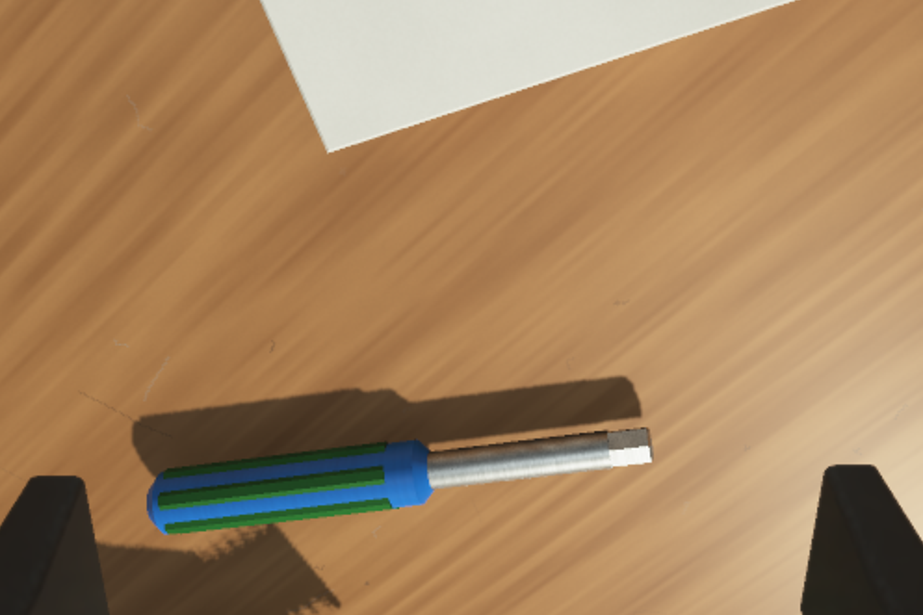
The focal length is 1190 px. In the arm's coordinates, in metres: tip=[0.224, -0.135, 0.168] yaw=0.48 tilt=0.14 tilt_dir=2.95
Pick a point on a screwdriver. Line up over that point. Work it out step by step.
Screwdriver: at (368, 478)
Where the gripper would land: (527, 131)
Gap right in the picture ≈ -0.036 m
Gap up in the picture ≈ -0.085 m
Picture right, in the arm's axes = (cos(yaw), sin(yaw)) = (cos(0.48), sin(0.48)) = (0.887, 0.462)
Picture up, in the arm's axes = (-sin(yaw), cos(yaw)) = (-0.462, 0.887)
Move = gap right * picture right + gap up * picture up = -0.036 * (0.887, 0.462) + (-0.085) * (-0.462, 0.887) = (0.007, -0.092) m
Goal = tip + move = (0.224, -0.135) + (0.007, -0.092) = (0.231, -0.227) m
Length of the move = sqrt(0.007^2 + (-0.092)^2) = 0.092 m
Already lined up (within 0.02 m)? 0.092 >= 0.02, so no
